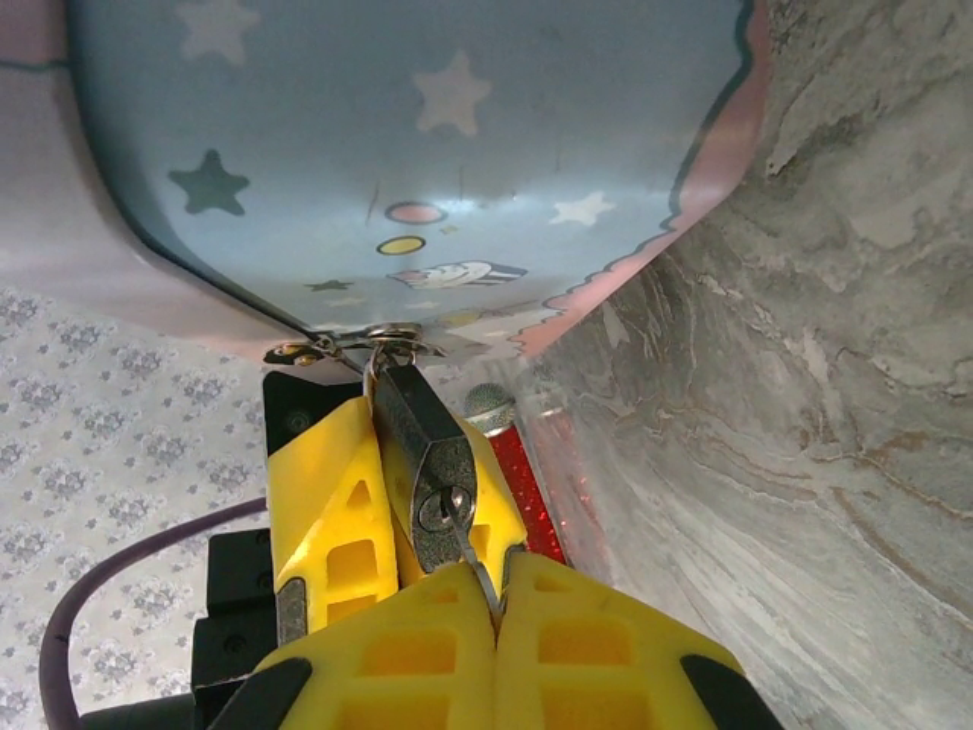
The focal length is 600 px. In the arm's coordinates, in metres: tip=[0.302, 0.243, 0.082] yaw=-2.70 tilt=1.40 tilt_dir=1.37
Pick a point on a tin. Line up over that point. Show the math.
Tin: pixel (456, 137)
Where the gripper would land: (877, 465)
Gap right in the image ≈ -0.048 m
Gap up in the image ≈ 0.047 m
Image right, in the arm's axes = (cos(yaw), sin(yaw)) = (cos(-2.70), sin(-2.70)) = (-0.904, -0.427)
Image up, in the arm's axes = (-sin(yaw), cos(yaw)) = (0.427, -0.904)
Move = gap right * image right + gap up * image up = -0.048 * (-0.904, -0.427) + 0.047 * (0.427, -0.904) = (0.063, -0.022) m
Target = tip + move = (0.302, 0.243) + (0.063, -0.022) = (0.365, 0.221) m
Length of the move = sqrt(0.063^2 + (-0.022)^2) = 0.067 m
Already lined up (within 0.02 m)? 0.067 >= 0.02, so no
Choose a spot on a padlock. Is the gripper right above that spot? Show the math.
Padlock: pixel (431, 449)
Where the gripper would land: (877, 465)
Gap right in the image ≈ -0.024 m
Gap up in the image ≈ -0.009 m (measured in the arm's xy plane; from this camera angle, the point appears above the landing spot)
Image right, in the arm's axes = (cos(yaw), sin(yaw)) = (cos(-2.70), sin(-2.70)) = (-0.904, -0.427)
Image up, in the arm's axes = (-sin(yaw), cos(yaw)) = (0.427, -0.904)
Move = gap right * image right + gap up * image up = -0.024 * (-0.904, -0.427) + (-0.009) * (0.427, -0.904) = (0.018, 0.018) m
Target = tip + move = (0.302, 0.243) + (0.018, 0.018) = (0.320, 0.261) m
Length of the move = sqrt(0.018^2 + 0.018^2) = 0.025 m
Lined up (within 0.02 m)? 0.025 >= 0.02, so no
